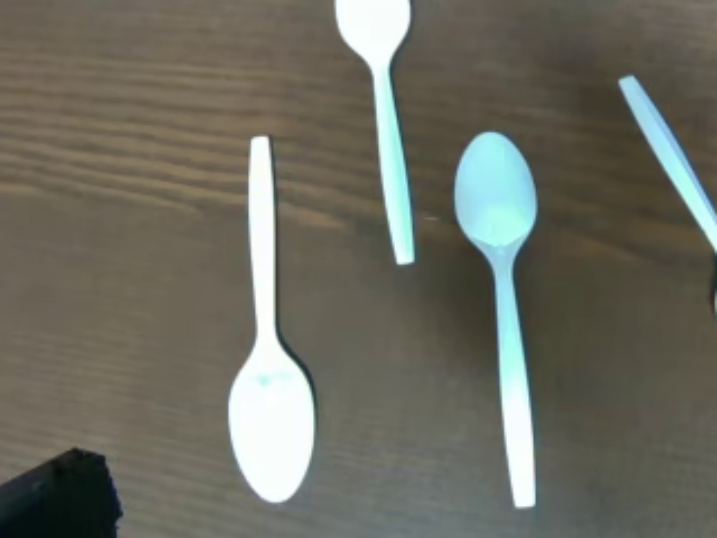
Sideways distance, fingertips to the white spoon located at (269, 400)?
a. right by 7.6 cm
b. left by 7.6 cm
b. left by 7.6 cm
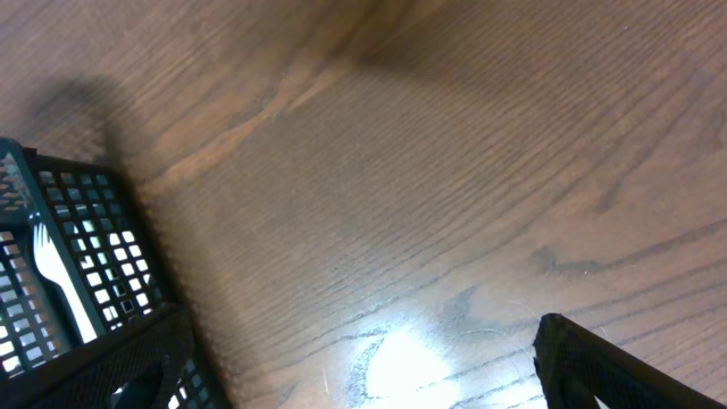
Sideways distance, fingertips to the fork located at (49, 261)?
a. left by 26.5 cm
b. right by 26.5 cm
a. left by 26.5 cm
